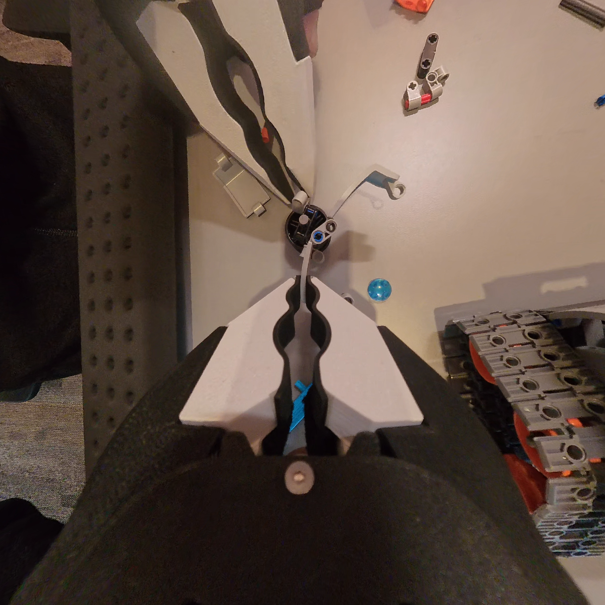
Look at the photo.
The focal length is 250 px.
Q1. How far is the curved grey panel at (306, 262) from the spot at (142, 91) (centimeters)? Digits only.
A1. 18.6

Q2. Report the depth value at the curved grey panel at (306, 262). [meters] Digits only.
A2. 0.138

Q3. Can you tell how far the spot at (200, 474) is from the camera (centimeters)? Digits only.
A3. 5.0

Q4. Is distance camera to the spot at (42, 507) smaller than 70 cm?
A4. no

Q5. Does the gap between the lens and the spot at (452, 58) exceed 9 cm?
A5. yes

